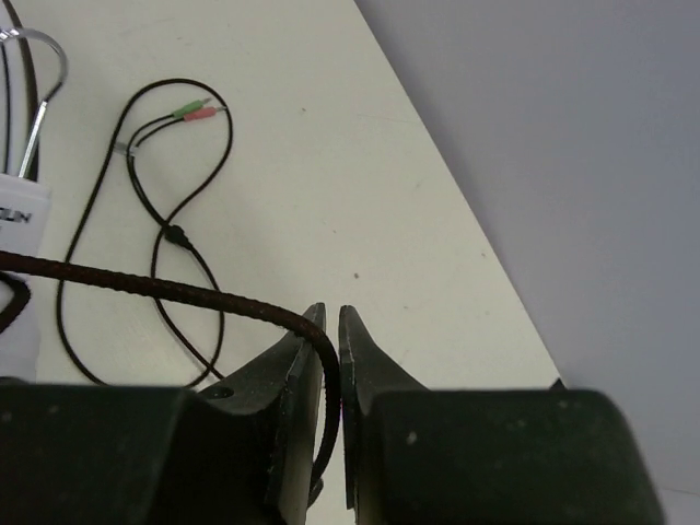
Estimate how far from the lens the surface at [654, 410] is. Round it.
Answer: 53 cm
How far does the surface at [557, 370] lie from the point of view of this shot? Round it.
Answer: 61 cm
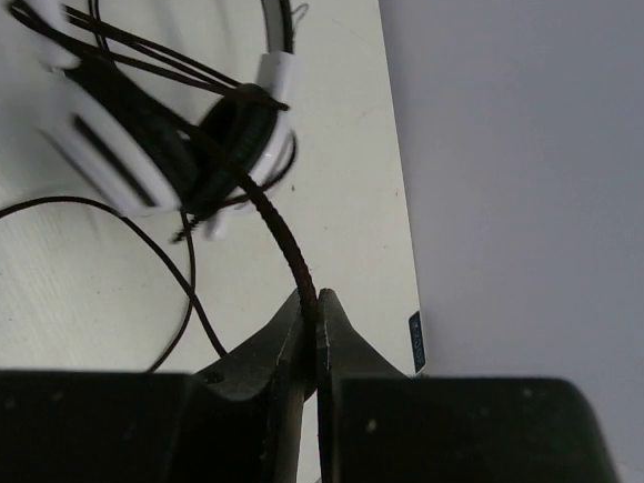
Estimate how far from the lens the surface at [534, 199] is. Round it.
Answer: 54 cm
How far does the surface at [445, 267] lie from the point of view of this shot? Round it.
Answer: 67 cm
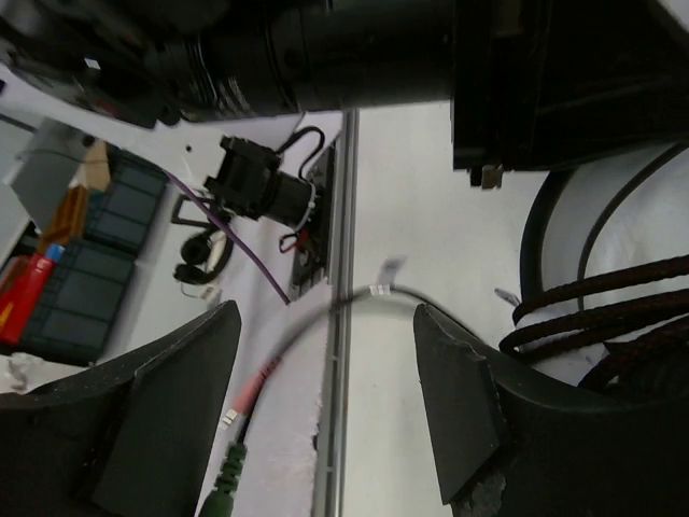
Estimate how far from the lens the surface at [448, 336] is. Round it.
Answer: 11 cm
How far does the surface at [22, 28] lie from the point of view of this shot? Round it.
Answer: 15 cm
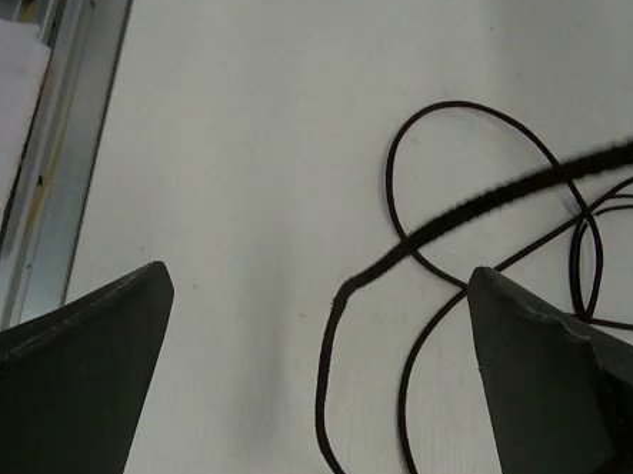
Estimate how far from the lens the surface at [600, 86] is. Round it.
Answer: 43 cm
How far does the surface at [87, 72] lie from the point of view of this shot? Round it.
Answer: 36 cm
